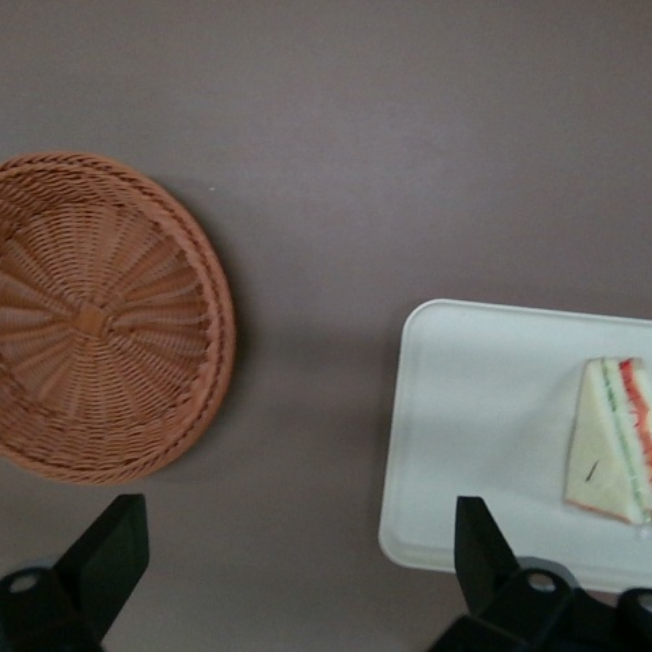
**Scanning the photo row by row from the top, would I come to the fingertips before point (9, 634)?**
Yes.

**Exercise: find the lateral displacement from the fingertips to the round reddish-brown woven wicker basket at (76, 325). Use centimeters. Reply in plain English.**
To be in line with the round reddish-brown woven wicker basket at (76, 325), the fingertips should slide 24 centimeters left.

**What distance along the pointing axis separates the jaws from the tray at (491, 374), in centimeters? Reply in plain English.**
The fingertips would come level with the tray at (491, 374) after a forward move of 32 centimeters.

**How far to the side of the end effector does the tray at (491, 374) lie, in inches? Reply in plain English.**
The sideways correction needed to align the end effector with the tray at (491, 374) is 6 inches right.

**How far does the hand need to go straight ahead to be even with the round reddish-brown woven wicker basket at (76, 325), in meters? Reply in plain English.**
The axial distance from the jaws to the round reddish-brown woven wicker basket at (76, 325) is 0.34 meters.

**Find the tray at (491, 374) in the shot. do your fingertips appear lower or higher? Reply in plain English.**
In the shot, the fingertips appear lower than the tray at (491, 374).

